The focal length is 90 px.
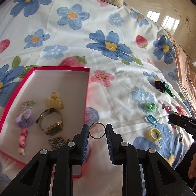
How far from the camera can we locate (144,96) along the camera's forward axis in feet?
0.985

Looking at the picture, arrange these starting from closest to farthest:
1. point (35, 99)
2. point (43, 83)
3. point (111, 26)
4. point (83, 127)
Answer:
point (83, 127) < point (35, 99) < point (43, 83) < point (111, 26)

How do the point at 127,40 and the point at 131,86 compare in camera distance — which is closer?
the point at 131,86

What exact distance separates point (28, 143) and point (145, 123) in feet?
0.941

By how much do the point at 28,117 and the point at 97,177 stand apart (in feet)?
0.607

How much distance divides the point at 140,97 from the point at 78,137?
0.866 feet

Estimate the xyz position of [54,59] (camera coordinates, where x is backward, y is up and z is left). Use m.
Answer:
(-0.345, 0.170, 0.186)

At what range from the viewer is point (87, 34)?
0.438 meters

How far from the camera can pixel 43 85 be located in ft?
0.808

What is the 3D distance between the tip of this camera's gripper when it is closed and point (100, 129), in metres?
0.065

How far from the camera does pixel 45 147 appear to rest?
14.2cm

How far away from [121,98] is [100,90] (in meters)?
0.067

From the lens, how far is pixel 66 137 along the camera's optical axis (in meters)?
0.166

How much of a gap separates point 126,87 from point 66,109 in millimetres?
205

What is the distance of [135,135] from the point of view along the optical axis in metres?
0.189

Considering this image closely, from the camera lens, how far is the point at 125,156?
0.065 meters

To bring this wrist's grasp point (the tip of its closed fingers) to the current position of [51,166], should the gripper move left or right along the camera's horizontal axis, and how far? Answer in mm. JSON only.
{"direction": "left", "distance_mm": 41}

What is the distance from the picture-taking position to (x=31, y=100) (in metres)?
0.209

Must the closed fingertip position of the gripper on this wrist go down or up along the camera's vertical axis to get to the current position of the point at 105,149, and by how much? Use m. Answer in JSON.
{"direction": "down", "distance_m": 0.058}

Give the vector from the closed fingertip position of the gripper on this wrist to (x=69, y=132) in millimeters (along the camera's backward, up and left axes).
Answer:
(-46, -27, 57)

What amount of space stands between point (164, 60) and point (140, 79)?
510mm

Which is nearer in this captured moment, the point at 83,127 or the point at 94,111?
the point at 83,127

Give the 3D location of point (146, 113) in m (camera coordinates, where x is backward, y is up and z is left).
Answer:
(-0.252, -0.046, -0.148)

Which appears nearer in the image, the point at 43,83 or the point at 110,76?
the point at 43,83

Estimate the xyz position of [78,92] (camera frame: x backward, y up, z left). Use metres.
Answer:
(-0.249, 0.016, 0.054)

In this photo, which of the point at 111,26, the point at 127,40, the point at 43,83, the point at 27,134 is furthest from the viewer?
the point at 127,40

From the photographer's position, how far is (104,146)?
0.165m
